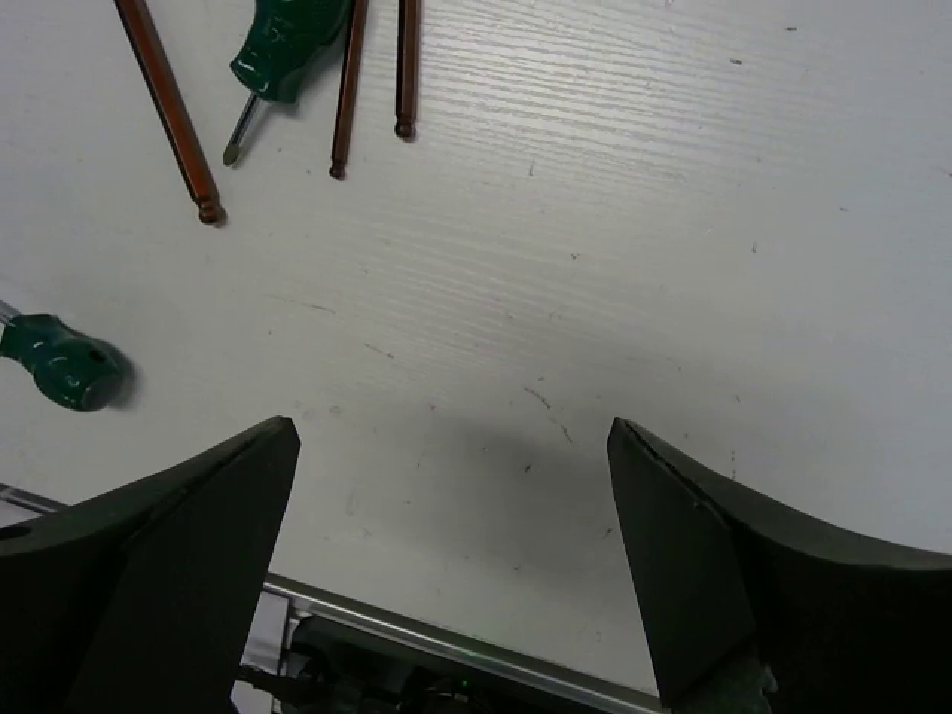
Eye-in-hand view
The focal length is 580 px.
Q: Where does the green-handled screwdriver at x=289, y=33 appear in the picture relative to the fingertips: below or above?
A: The green-handled screwdriver at x=289, y=33 appears above the fingertips in the picture.
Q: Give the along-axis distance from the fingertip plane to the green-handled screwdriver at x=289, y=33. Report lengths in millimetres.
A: Approx. 169 mm.
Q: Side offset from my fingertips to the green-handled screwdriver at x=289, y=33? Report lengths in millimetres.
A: About 70 mm to the left.
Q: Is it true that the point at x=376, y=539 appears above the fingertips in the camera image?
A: No.
